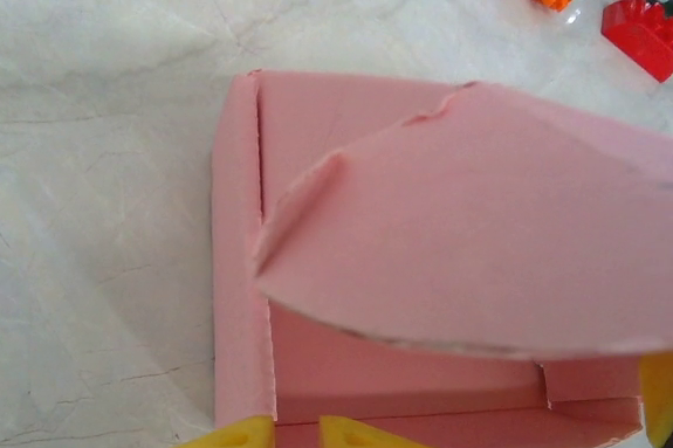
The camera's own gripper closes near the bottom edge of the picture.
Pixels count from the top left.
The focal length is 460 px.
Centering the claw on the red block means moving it 23.9 cm to the right and 8.6 cm up.
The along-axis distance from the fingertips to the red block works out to 29.1 cm.
